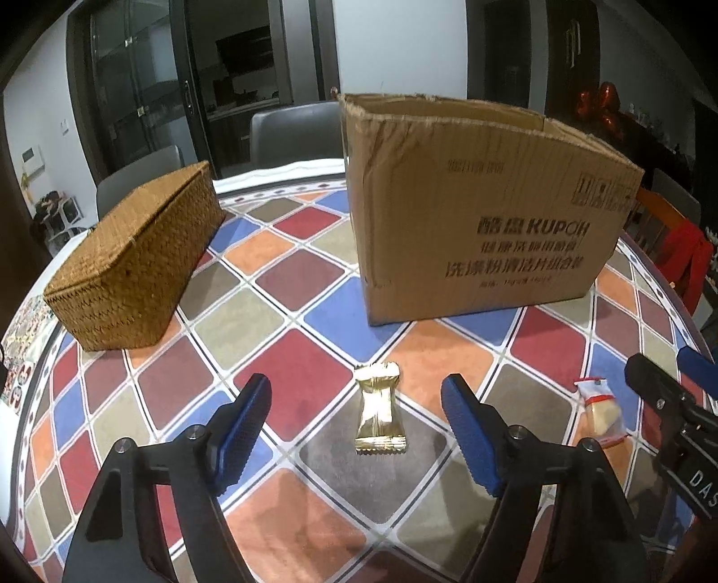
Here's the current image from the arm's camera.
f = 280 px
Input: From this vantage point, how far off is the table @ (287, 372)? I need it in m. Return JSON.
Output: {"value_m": 0.190}
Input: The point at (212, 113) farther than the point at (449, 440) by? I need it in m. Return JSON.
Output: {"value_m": 2.315}
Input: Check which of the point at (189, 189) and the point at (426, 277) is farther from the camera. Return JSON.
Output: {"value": "point at (189, 189)"}
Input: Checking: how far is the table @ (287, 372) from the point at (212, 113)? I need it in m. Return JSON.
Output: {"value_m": 3.746}
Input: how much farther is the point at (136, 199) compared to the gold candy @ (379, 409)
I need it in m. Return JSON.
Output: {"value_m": 0.109}
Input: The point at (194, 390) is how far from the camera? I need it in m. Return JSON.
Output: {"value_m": 0.180}
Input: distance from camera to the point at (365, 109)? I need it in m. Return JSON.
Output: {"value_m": 0.205}
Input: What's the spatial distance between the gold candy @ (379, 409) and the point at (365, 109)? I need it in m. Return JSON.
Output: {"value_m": 0.245}
